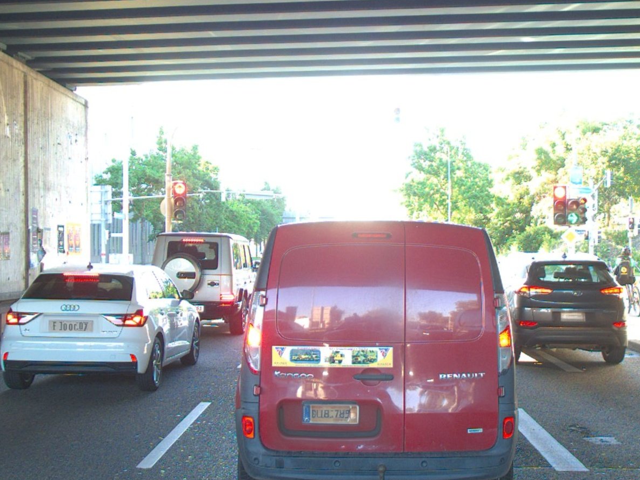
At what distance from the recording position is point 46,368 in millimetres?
9806

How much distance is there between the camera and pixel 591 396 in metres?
9.96

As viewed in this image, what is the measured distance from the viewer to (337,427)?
4.99 metres

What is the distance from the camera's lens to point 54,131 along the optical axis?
1826 centimetres

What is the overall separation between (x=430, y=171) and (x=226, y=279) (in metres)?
56.5

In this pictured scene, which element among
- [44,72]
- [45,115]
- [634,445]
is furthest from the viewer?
[44,72]

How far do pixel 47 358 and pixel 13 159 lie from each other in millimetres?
7315

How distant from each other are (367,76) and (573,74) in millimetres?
4410

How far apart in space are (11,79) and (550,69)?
1065 cm

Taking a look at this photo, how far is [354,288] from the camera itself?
5049mm

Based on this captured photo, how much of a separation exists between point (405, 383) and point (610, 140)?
2680 inches

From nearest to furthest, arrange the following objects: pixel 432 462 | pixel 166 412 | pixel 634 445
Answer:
pixel 432 462 → pixel 634 445 → pixel 166 412

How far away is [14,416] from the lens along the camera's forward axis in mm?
8641

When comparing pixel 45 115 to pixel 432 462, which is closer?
pixel 432 462

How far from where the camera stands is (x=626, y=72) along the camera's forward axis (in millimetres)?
18218

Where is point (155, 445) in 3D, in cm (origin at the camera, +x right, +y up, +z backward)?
(-136, -163, -735)

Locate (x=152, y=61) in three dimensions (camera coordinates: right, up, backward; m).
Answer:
(-3.31, 3.37, -17.74)

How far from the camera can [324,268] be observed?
5.16 metres

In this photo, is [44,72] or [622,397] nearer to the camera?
[622,397]

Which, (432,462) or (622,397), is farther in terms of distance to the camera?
(622,397)

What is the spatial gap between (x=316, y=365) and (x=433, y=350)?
2.24ft

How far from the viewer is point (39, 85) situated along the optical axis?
17.5m

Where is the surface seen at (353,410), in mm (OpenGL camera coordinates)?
(199, -949, -5082)
